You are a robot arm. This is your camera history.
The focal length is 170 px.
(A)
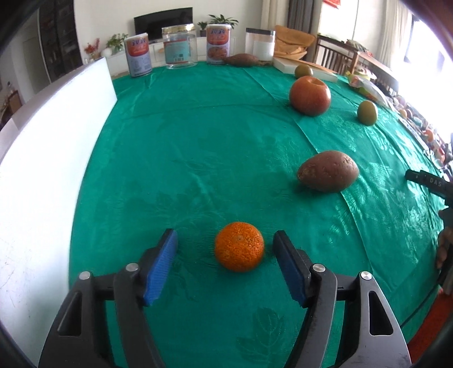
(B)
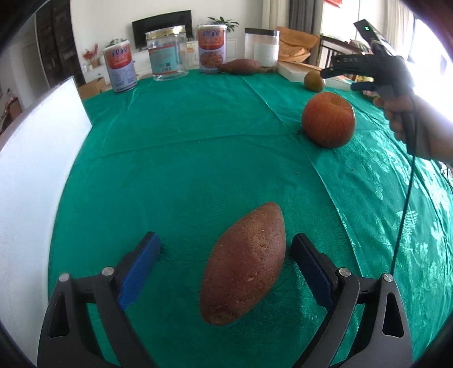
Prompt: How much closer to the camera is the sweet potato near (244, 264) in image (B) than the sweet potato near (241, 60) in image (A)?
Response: 28.5 centimeters

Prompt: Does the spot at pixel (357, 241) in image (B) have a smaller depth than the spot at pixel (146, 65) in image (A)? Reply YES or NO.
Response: YES

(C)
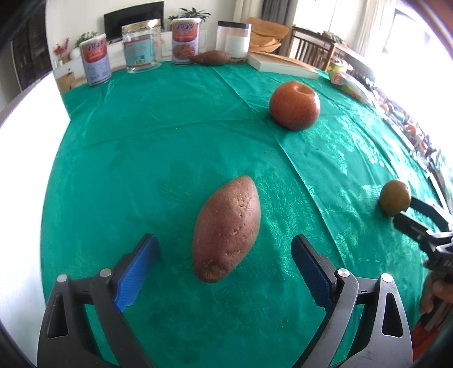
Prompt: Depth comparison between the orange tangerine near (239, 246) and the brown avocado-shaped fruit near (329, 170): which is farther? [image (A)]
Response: The brown avocado-shaped fruit

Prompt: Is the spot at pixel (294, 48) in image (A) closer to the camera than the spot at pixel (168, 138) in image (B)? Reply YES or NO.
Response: NO

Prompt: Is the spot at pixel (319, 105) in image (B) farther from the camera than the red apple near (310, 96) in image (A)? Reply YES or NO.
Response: NO

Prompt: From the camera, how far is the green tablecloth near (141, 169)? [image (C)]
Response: ~14.9 centimeters

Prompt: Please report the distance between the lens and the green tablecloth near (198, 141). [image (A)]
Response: ~18.4 centimeters

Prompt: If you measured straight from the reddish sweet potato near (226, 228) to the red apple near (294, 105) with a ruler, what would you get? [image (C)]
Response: ~16.5 centimeters

